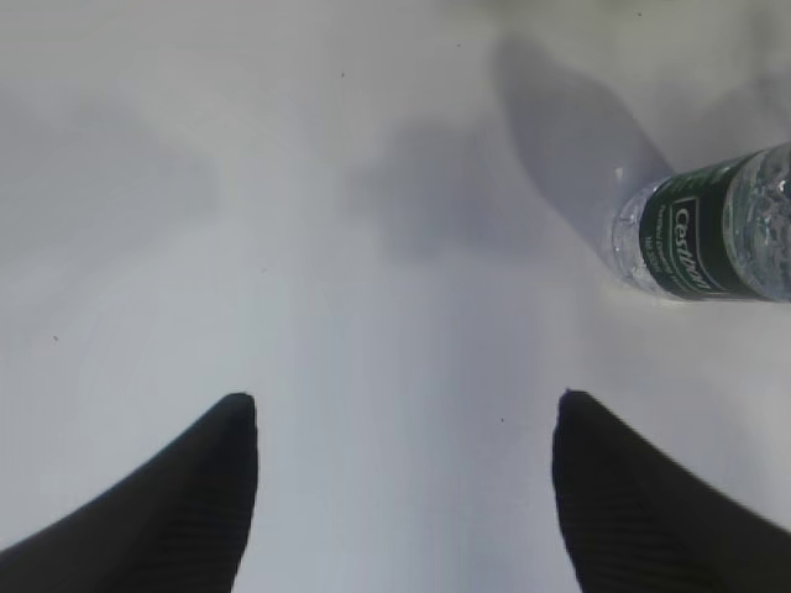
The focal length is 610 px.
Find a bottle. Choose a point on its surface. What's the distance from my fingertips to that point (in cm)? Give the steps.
Where the fingertips would meet: at (406, 437), depth ≈ 12.0 cm
Bottle: at (705, 235), depth ≈ 23.7 cm
Ahead = object depth - fingertip depth = 23.7 - 12.0 = 11.7 cm
Right of the fingertips ≈ 11.8 cm
Down from the fingertips ≈ -4.8 cm
Total distance = sqrt(ahead^2 + right^2 + down^2) = sqrt(11.7^2 + 11.8^2 + (-4.8)^2) = 17.3 cm
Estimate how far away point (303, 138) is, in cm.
27.7
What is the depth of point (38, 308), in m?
0.255
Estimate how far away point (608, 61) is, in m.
0.307
